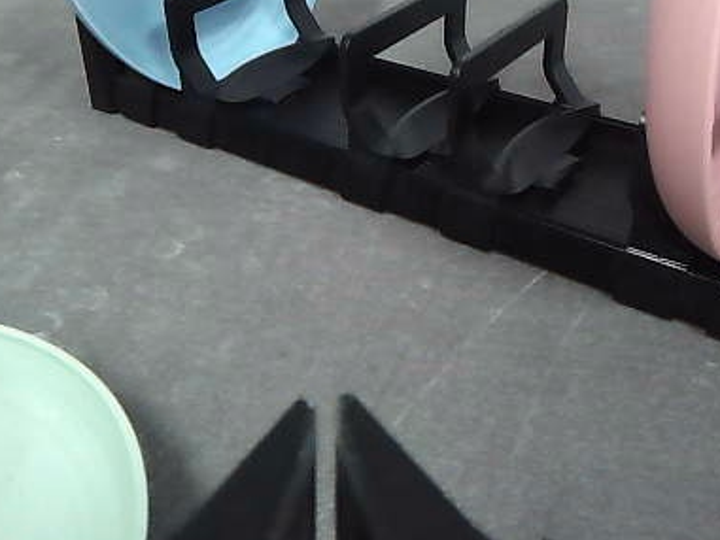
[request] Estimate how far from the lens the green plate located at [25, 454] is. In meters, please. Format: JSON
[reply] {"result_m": 0.266}
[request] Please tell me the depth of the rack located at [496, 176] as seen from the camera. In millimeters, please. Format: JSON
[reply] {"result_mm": 368}
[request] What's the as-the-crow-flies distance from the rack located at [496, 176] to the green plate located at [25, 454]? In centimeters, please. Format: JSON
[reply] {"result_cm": 21.5}
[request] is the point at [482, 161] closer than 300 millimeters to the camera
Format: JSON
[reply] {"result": false}
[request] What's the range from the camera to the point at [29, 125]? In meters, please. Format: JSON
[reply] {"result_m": 0.465}
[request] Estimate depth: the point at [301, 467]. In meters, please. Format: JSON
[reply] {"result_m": 0.104}
